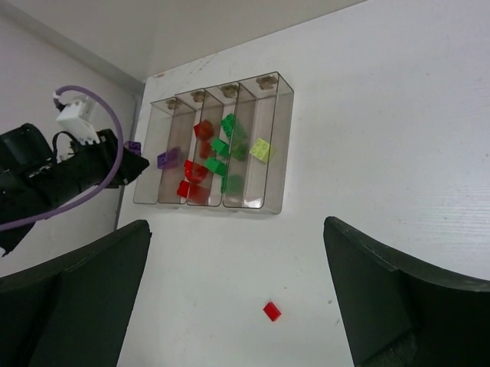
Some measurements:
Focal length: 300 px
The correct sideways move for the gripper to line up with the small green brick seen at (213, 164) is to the left.
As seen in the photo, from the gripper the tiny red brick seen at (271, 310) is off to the right.
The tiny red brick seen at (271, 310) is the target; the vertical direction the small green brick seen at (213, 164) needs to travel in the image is down.
